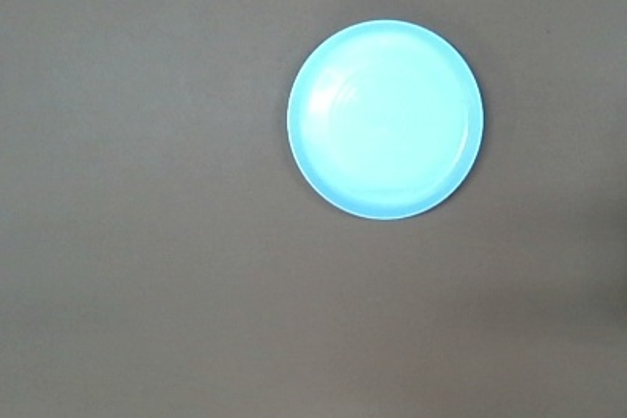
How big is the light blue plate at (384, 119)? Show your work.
Actual size ~ 18.5 cm
Edge pixels: (385, 21), (385, 219)
Size in the image = 219 - 21 = 198 px
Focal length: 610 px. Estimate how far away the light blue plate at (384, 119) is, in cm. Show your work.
Distance = focal length * actual size / size in the image = 610 * 18.5 / 198 = 57.0 cm
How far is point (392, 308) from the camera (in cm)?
62.0
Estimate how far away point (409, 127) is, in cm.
58.0
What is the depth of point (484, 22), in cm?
56.9
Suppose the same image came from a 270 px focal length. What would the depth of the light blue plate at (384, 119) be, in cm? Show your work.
Distance = focal length * actual size / size in the image = 270 * 18.5 / 198 = 25.2 cm
